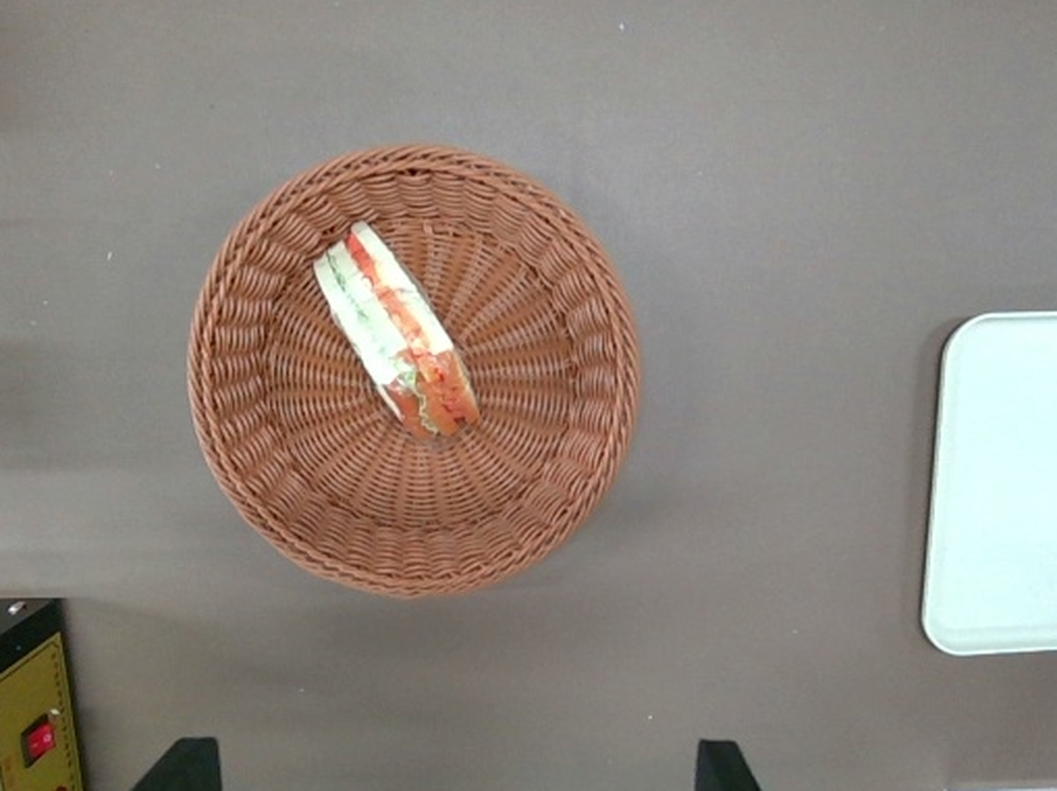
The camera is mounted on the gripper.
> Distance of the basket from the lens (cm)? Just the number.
58.7
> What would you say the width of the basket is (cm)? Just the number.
29.3
